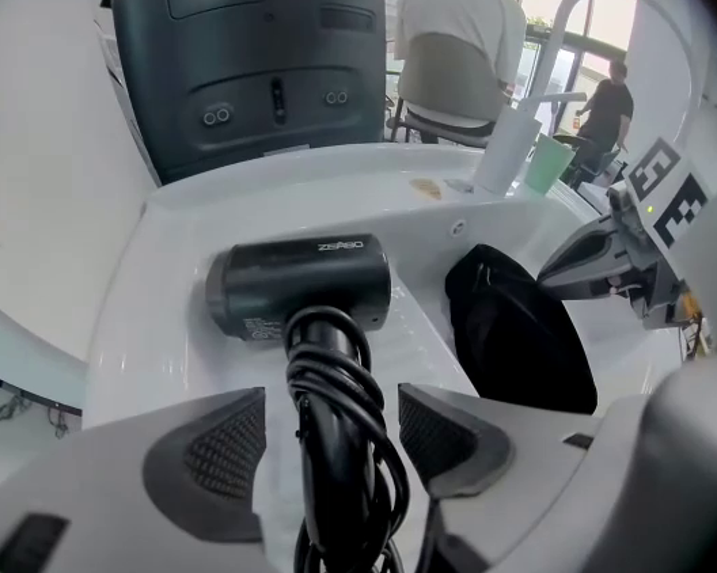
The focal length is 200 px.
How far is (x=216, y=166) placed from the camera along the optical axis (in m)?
0.31

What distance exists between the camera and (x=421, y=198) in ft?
0.70

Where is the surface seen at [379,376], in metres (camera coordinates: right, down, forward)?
(0.016, 0.065, 0.142)

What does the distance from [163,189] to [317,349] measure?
0.817 ft

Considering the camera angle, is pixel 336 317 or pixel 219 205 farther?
pixel 219 205

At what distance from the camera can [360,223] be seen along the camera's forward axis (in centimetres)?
18.4

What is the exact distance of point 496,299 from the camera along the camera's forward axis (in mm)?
236

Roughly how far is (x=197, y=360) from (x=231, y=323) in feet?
0.11

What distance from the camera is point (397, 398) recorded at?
140mm

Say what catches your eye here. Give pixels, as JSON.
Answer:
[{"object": "dark machine", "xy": [250, 48]}]

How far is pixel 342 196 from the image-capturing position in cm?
19.7

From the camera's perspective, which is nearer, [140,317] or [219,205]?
[140,317]

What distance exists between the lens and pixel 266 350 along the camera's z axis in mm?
140

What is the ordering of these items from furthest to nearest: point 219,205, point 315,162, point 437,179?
point 437,179 → point 315,162 → point 219,205

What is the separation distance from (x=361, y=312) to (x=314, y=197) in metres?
0.13

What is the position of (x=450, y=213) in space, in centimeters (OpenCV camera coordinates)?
(10.7, -8.3, 22.4)

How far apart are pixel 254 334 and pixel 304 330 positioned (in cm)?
3.9

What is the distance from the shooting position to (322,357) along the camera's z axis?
0.10 metres
